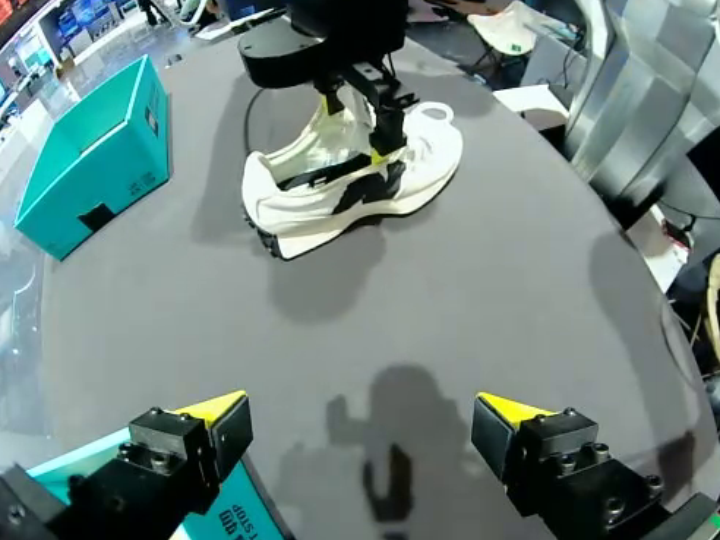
### I'd like the distance from the camera to the shoe at column 356, row 186. Answer in centimetres. Roughly is fine.
Somewhere near 32 cm.

### Please tell me the depth of the point at column 302, row 154 as seen from the camera. Answer in centimetres. Roughly is fine.
The point at column 302, row 154 sits about 33 cm away.

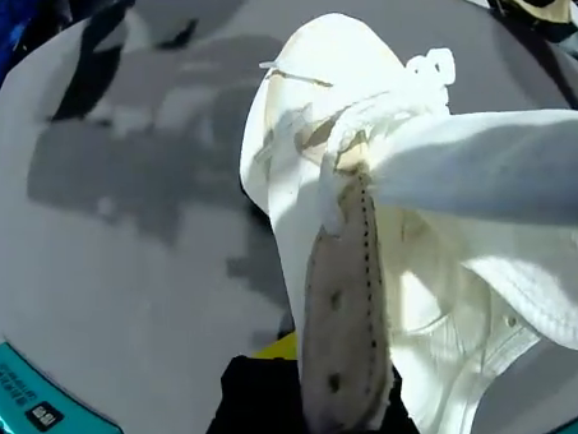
### I'd like the distance from the camera to the point at column 221, row 328. Answer in centimetres. Roughly is fine.
Somewhere near 21 cm.

### Please tell me the depth of the point at column 169, row 277 as seen from the camera. Answer in centimetres. Roughly is fine.
The point at column 169, row 277 sits about 22 cm away.

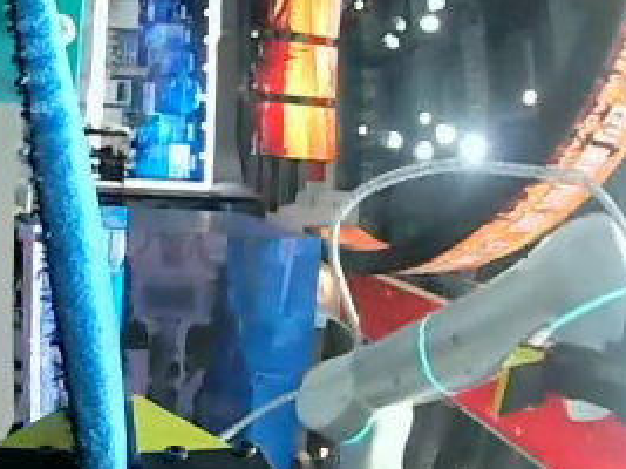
### I'd like the distance from the camera to the point at column 516, row 427. Answer in centimetres. Roughly is fine.
Somewhere near 433 cm.

### Please tell me the depth of the point at column 345, row 34 as seen from the camera. Answer in centimetres. Roughly is fine.
The point at column 345, row 34 sits about 721 cm away.

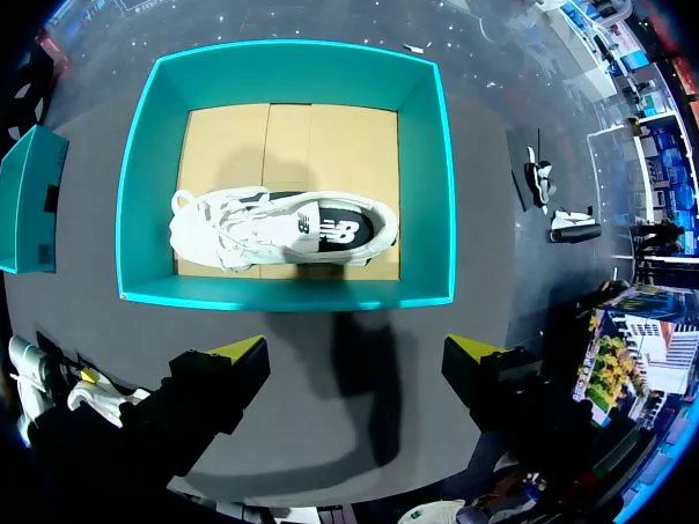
### I'd like the distance from the camera to the white shoe at column 282, row 228. Answer in centimetres. Roughly is fine.
Somewhere near 25 cm.

### Please tell me the depth of the point at column 488, row 244 as seen from the camera. Answer in centimetres. Roughly is fine.
The point at column 488, row 244 sits about 42 cm away.

